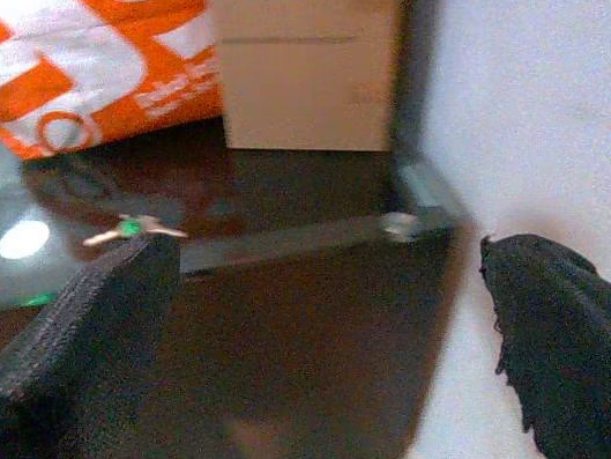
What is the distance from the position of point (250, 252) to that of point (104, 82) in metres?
0.244

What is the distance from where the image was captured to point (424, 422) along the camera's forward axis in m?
0.738

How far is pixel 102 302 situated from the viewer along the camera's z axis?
71 mm

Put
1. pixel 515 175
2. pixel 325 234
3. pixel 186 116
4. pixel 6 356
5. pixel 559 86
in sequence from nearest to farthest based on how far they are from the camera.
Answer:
pixel 6 356 < pixel 559 86 < pixel 515 175 < pixel 325 234 < pixel 186 116

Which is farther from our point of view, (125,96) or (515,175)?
(125,96)

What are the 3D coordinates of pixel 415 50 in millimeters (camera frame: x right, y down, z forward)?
(110, -180, 461)

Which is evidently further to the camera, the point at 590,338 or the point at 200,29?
the point at 200,29

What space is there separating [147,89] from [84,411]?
0.481 metres

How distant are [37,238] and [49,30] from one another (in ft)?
0.655

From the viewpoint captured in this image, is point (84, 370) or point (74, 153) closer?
point (84, 370)

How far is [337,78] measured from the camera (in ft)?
1.476

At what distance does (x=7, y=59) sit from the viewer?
44.3 centimetres

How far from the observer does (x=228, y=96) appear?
0.478 metres

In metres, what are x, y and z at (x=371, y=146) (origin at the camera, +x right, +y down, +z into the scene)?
(0.071, -0.090, 0.501)

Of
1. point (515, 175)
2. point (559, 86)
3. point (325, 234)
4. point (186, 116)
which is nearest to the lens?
point (559, 86)

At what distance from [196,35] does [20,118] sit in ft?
0.687

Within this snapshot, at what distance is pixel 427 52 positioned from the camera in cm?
44.2

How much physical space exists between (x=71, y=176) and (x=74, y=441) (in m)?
0.504

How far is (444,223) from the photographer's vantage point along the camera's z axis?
0.424 metres

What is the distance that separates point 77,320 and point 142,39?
459mm

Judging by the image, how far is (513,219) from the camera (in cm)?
37.0

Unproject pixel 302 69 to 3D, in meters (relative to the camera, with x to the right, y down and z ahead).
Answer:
(-0.004, -0.156, 0.447)

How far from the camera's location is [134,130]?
52.4 centimetres
